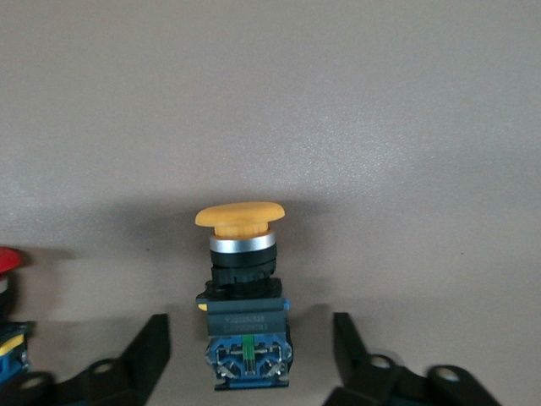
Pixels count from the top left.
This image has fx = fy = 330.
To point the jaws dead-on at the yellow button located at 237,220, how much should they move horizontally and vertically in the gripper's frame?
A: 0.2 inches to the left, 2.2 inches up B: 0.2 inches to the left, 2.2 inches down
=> A
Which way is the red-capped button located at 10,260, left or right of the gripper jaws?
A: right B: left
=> B
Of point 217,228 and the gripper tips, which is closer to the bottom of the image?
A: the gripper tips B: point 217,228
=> A
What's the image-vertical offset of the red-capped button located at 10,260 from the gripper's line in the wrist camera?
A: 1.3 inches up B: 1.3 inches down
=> A
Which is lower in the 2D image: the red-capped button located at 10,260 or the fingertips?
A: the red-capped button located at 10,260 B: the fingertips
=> B
